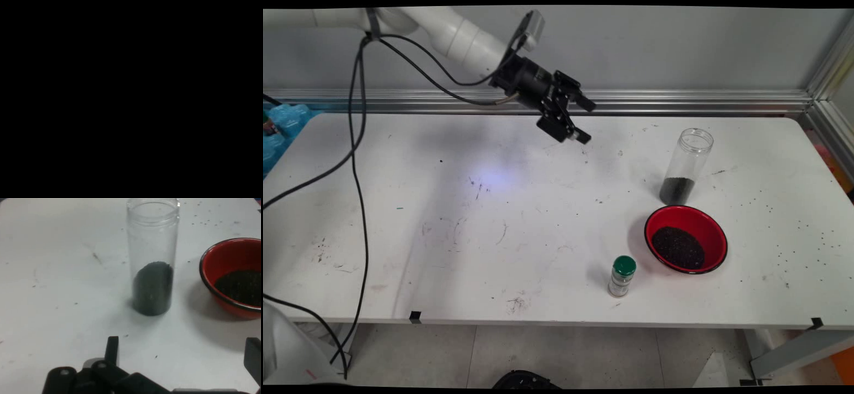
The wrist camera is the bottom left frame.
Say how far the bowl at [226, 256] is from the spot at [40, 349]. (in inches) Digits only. 12.7
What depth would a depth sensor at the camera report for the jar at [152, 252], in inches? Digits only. 13.4
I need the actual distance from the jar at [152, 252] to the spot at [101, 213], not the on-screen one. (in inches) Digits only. 13.7
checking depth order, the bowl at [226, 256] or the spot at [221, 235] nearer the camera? bowl at [226, 256]
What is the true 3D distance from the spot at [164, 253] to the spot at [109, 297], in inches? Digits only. 6.2
